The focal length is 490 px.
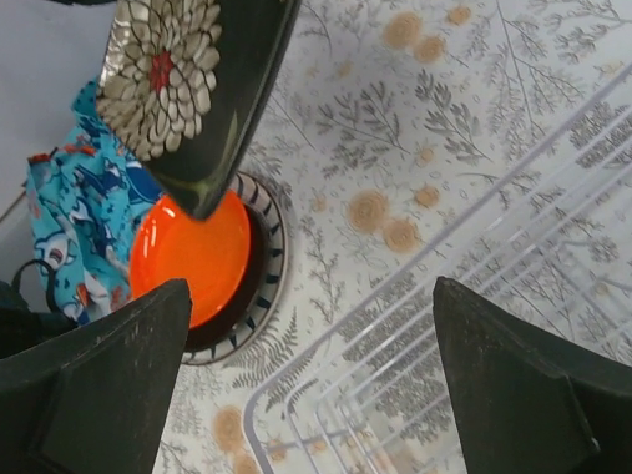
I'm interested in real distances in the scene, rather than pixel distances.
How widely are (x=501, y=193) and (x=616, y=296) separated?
0.11 m

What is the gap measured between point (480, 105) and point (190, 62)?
0.24 metres

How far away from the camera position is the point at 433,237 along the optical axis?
398 millimetres

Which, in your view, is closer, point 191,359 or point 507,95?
point 507,95

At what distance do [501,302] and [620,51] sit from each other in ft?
0.68

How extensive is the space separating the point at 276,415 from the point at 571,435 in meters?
0.39

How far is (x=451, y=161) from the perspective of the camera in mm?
406

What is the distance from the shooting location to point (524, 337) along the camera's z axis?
0.10m

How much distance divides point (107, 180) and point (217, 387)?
0.927 ft

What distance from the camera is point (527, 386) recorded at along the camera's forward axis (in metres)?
0.09

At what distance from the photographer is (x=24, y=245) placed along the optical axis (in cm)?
74.1

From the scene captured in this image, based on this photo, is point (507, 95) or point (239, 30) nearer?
point (239, 30)

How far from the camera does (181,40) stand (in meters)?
0.30

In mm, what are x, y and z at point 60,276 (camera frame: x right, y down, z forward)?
(-325, 50, 620)

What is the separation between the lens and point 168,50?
1.023ft

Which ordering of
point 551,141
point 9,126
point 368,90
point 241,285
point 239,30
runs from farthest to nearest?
point 9,126, point 368,90, point 241,285, point 551,141, point 239,30

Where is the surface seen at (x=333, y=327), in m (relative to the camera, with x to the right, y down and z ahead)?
(0.015, 0.078, 0.426)

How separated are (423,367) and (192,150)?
236mm

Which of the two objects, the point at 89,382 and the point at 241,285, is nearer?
the point at 89,382

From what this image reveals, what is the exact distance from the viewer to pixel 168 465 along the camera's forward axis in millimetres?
483

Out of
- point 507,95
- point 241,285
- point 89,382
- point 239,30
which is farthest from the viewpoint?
point 241,285

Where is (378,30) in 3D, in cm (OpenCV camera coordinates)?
(6.2, -20.5, 48.1)

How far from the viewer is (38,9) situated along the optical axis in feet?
1.88
